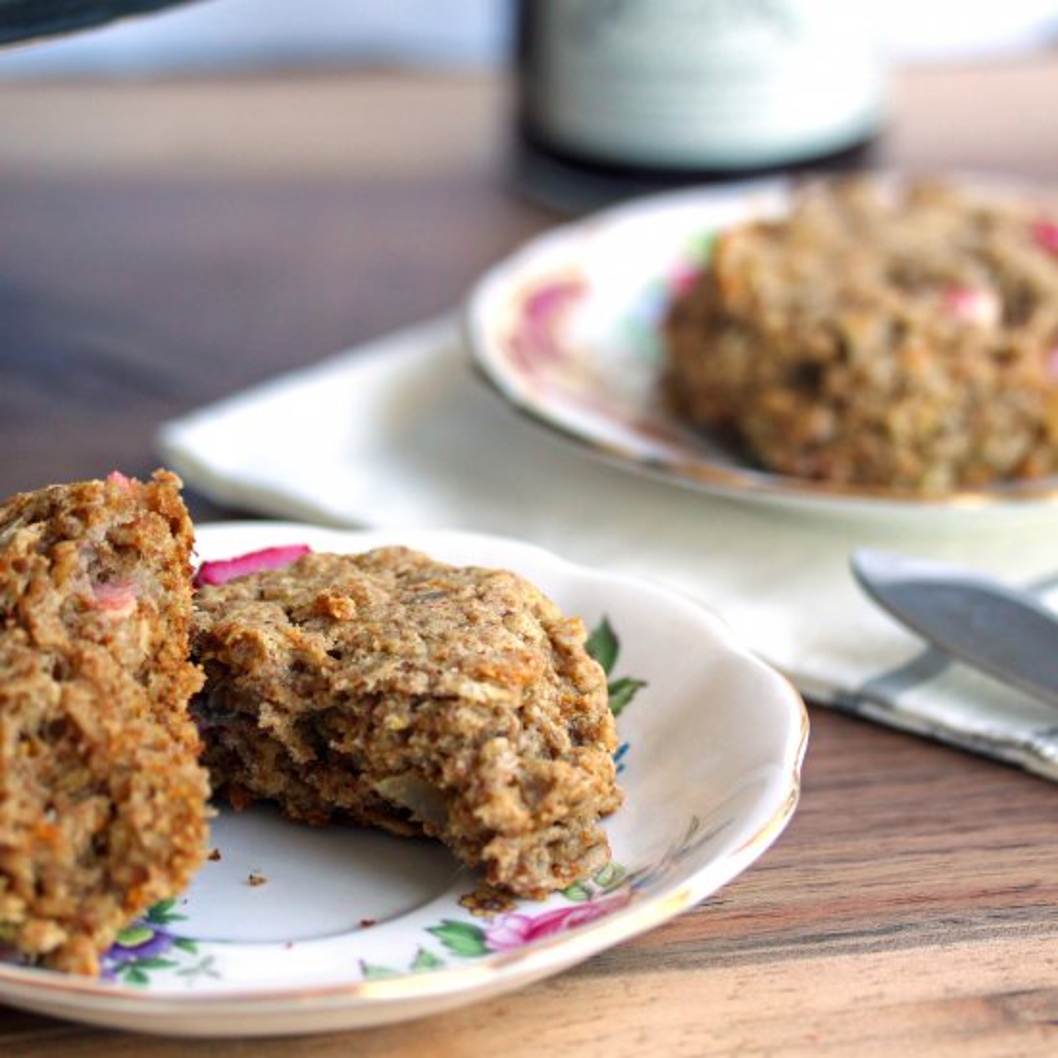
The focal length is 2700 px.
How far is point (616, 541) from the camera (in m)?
0.54
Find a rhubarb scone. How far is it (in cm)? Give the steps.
Position in the image: (412, 710)
Endpoints: (197, 626), (620, 795)
Span in pixels = sqrt((620 - 197)**2 + (795 - 626)**2) = 456 px
Physical span ~ 6.8 cm
Distance from the camera = focal length * physical span / span in pixels = 2700 * 6.8 / 456 = 40.3 cm
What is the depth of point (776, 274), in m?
0.57
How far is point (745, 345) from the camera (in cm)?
56.0
